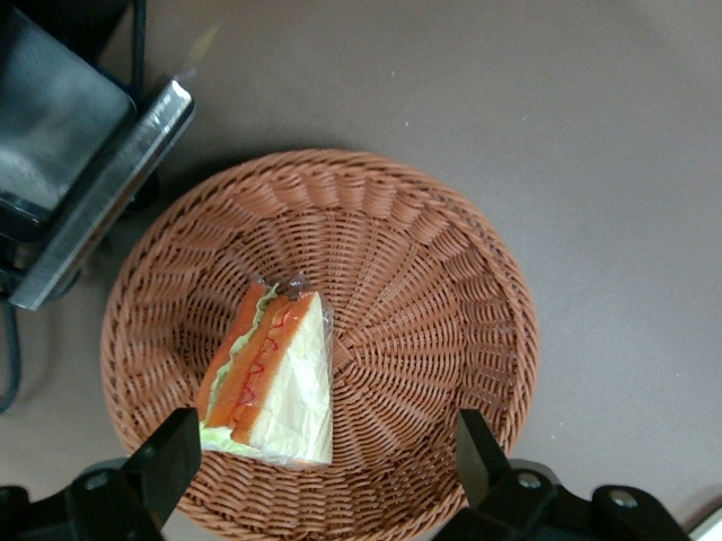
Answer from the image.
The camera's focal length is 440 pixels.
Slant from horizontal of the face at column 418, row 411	6°
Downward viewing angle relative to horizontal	78°
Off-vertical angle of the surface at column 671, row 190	90°
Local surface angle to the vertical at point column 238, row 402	20°
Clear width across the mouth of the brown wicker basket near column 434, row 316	10.4 inches
